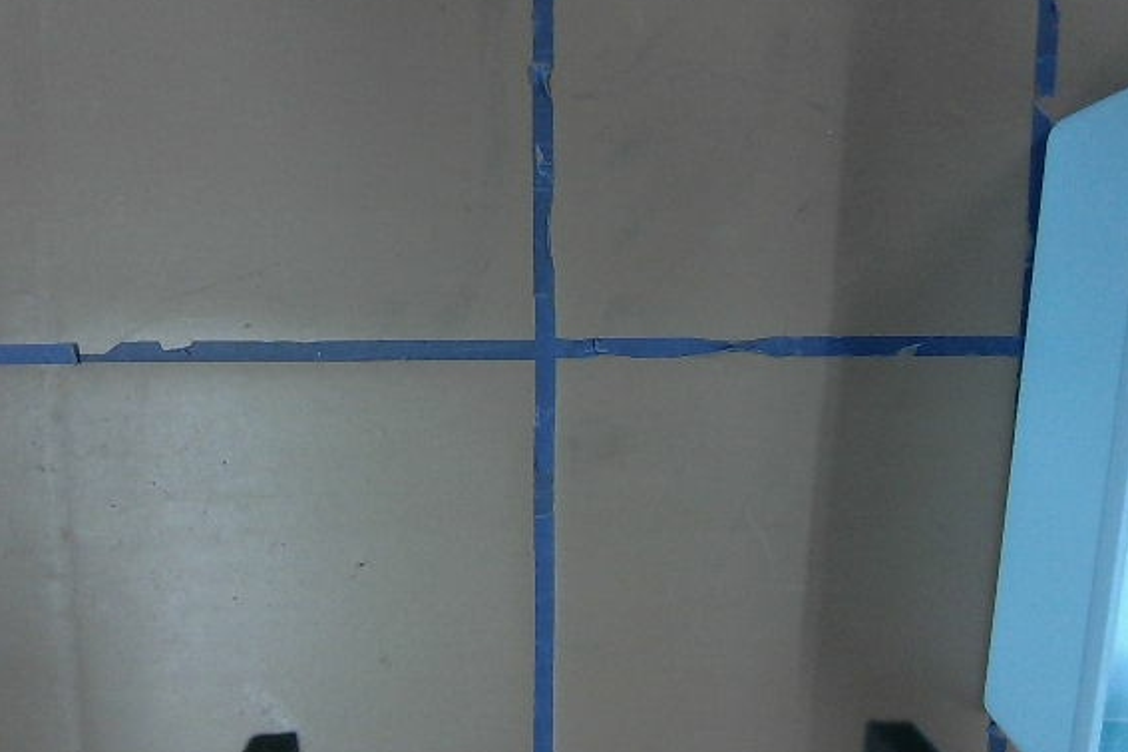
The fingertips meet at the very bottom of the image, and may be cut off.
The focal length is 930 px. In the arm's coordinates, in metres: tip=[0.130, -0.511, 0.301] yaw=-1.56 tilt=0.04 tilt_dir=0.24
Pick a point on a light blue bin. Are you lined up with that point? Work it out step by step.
Light blue bin: pixel (1063, 689)
Spot straight below the gripper: (539, 486)
Gap right in the picture ≈ 0.222 m
Gap up in the picture ≈ -0.081 m
Picture right, in the arm's axes = (cos(yaw), sin(yaw)) = (cos(-1.56), sin(-1.56)) = (0.011, -1.000)
Picture up, in the arm's axes = (-sin(yaw), cos(yaw)) = (1.000, 0.011)
Move = gap right * picture right + gap up * picture up = 0.222 * (0.011, -1.000) + (-0.081) * (1.000, 0.011) = (-0.079, -0.223) m
Target = tip + move = (0.130, -0.511) + (-0.079, -0.223) = (0.051, -0.734) m
Length of the move = sqrt((-0.079)^2 + (-0.223)^2) = 0.237 m
Lined up (within 0.02 m)? 0.237 >= 0.02, so no
